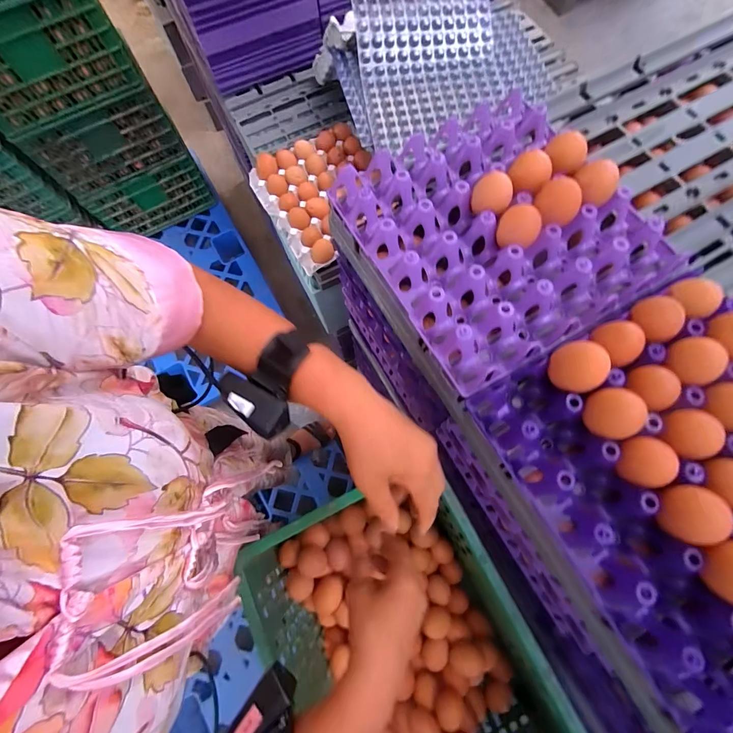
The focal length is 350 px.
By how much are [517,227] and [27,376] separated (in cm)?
41.0

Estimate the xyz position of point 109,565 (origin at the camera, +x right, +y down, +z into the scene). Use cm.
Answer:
(-14.3, 11.1, 19.8)

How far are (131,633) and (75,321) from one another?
0.18m

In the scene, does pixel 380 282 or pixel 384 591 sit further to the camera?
pixel 380 282

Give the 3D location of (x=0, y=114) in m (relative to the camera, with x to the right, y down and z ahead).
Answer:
(-1.028, -0.709, 0.996)

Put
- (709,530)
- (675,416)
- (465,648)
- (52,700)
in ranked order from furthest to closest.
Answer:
(465,648)
(675,416)
(709,530)
(52,700)

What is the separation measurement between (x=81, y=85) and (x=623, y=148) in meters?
1.41

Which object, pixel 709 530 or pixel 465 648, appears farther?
pixel 465 648

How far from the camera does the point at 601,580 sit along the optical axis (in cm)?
30.7

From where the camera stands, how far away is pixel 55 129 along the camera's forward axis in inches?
42.87

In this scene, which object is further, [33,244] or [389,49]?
[389,49]

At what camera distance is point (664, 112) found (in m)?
0.48

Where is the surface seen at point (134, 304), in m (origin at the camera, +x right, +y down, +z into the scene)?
(-0.154, -0.041, 0.235)

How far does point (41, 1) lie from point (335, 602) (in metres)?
1.50

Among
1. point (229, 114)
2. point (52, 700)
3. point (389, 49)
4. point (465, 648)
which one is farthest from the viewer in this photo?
point (229, 114)

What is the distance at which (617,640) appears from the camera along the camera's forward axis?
305 mm

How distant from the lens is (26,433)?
6.52 inches

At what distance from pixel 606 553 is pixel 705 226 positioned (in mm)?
391

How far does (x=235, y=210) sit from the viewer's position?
1921 millimetres

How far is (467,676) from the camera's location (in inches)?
21.63

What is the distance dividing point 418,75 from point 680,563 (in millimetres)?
859

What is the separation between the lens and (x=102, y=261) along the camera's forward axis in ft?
0.72

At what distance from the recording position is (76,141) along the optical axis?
113.9 cm
